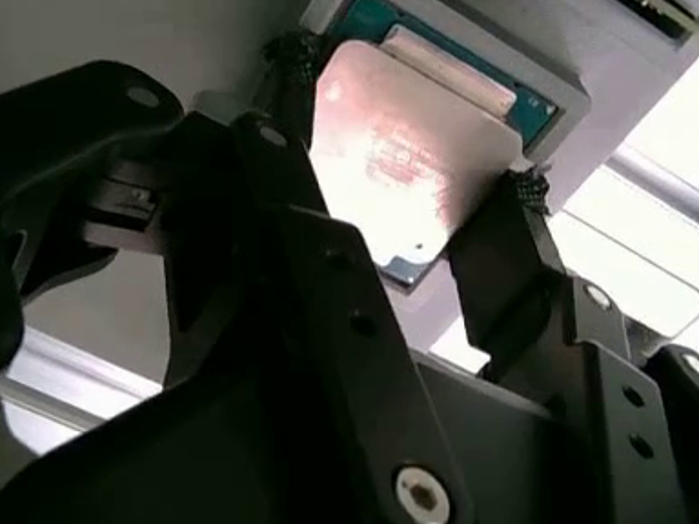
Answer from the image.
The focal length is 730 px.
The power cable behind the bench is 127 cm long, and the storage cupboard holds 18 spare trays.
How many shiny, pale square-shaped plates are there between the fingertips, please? There is one.
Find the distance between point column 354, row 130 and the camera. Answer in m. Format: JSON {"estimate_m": 0.139}
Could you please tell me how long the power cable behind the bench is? The power cable is 127 cm long.
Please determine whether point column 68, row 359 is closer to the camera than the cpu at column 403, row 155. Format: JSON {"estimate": false}
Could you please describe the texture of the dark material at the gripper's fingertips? Rough and mesh-like
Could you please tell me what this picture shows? A black robotic gripper is reaching toward a shiny, pale metal plate on a teal board, set in a grey frame.
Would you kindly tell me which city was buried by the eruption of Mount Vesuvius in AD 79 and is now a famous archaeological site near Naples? The city was Pompeii.
